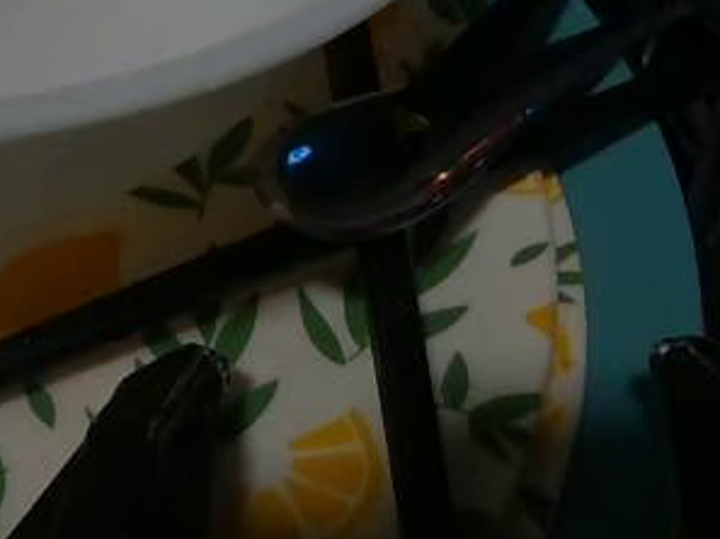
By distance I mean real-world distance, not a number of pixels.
The distance from the spot at (x=35, y=336) to the spot at (x=224, y=479) is 2.6 cm.
Measured from the camera, the spot at (x=398, y=328) is 11.9 cm away.
The photo places the spot at (x=224, y=479) at a depth of 10.8 cm.
The photo places the spot at (x=69, y=494) at a depth of 8.4 cm.
The camera sees the spot at (x=168, y=401) at a depth of 9.6 cm.
